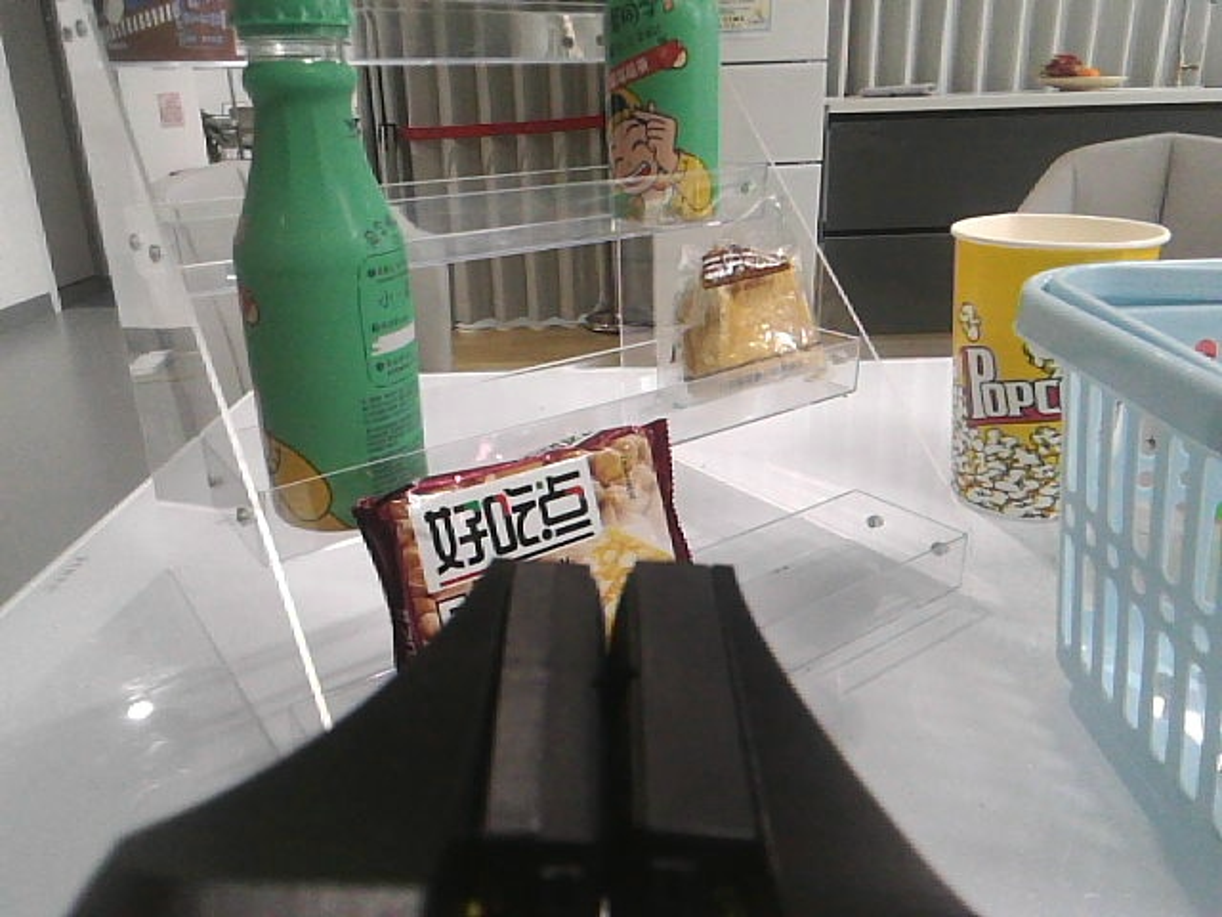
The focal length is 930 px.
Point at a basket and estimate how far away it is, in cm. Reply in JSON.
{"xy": [1131, 333], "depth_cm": 31.1}
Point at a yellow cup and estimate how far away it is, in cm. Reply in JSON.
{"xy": [1007, 386], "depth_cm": 57.4}
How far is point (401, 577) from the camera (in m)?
0.348
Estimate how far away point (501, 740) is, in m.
0.080
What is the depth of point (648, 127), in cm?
52.2
